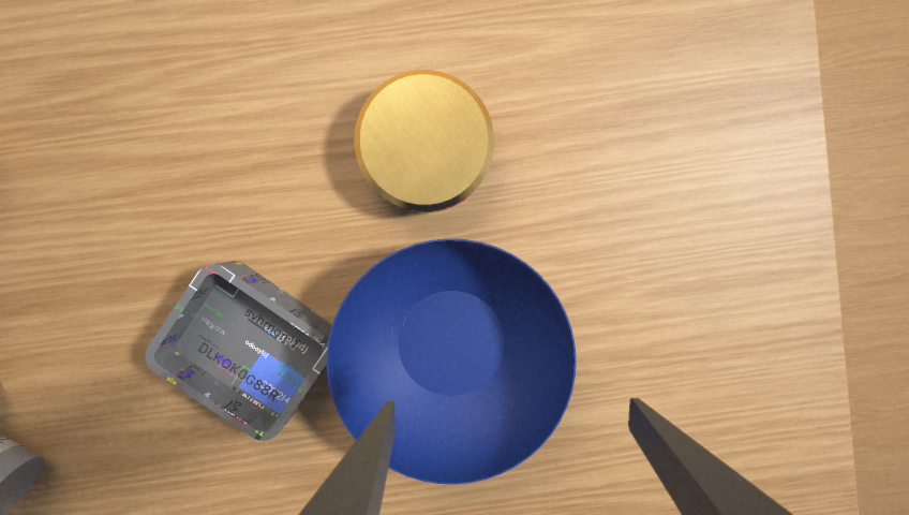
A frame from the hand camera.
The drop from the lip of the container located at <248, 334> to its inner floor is 26 millimetres.
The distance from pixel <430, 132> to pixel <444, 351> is 145 millimetres.
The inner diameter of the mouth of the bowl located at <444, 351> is 144 millimetres.
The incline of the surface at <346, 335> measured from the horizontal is 61°.
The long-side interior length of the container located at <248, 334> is 86 millimetres.
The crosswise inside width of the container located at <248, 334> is 68 millimetres.
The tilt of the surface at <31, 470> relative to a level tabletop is 90°.
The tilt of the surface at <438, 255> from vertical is 39°.
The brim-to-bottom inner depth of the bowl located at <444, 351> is 49 millimetres.
